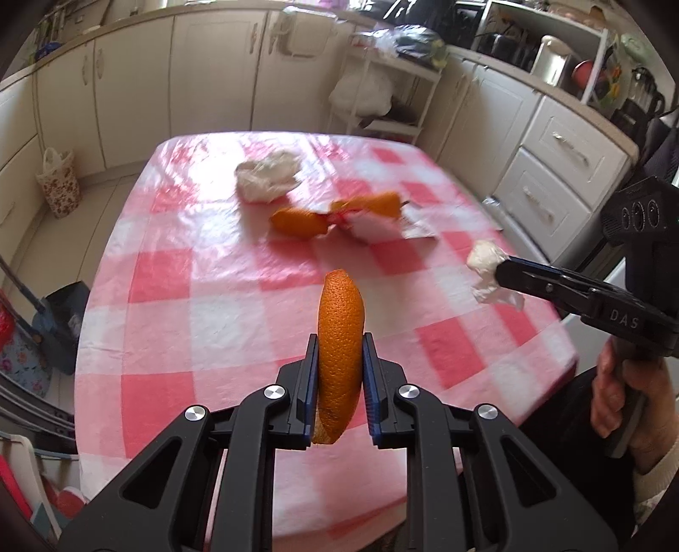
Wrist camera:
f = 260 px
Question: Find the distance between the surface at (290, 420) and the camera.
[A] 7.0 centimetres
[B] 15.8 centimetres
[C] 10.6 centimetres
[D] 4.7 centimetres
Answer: [A]

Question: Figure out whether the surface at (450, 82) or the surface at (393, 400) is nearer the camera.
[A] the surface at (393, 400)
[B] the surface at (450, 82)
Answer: [A]

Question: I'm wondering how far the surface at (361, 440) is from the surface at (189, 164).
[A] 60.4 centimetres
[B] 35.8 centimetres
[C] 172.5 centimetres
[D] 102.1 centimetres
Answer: [B]

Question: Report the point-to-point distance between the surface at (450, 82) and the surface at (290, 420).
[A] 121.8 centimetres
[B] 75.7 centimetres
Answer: [A]

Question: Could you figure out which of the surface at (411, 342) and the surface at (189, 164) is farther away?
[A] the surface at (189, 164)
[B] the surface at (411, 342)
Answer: [A]

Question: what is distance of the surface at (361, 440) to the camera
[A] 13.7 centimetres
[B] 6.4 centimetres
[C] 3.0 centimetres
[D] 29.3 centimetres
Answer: [A]

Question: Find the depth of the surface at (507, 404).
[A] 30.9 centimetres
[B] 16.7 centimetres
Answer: [B]

